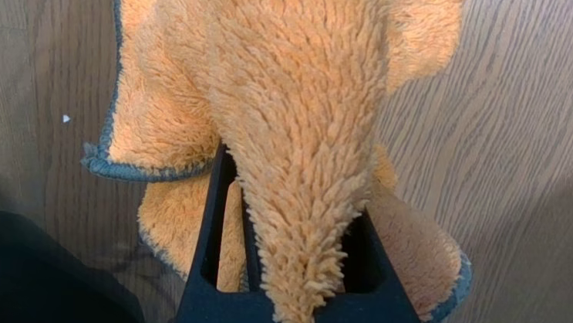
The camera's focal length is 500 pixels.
<question>Pixel <152, 294> is how far from the camera (centimetres)? No need to be exact. Leave out the unit.</question>
<answer>51</answer>
<question>Tell me the distance from the camera to pixel <43, 270>. Answer in centimetres. No need to be exact. Leave out the unit.</question>
<answer>46</answer>
<question>How far away does pixel <54, 99> sit from the point where this was shot (centimetres)? No need to be exact. Leave out the unit.</question>
<answer>41</answer>
<question>Range to pixel <101, 30> (centimetres)? No need to be exact. Leave out the unit.</question>
<answer>38</answer>
<question>Along the viewing direction, how far away is pixel <98, 5> (centimetres)? No need to be exact. Leave out the unit.</question>
<answer>37</answer>
